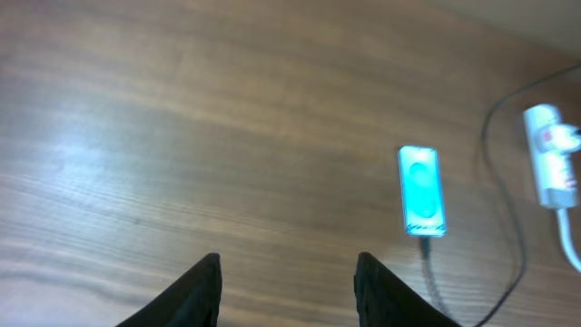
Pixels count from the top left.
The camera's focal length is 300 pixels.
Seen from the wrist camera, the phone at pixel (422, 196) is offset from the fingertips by 21.2 centimeters to the right.
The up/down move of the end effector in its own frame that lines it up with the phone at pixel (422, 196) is 18.4 centimeters down.
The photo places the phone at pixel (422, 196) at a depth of 47.5 centimeters.
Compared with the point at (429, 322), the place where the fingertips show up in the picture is higher.
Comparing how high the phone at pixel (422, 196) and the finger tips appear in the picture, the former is higher.
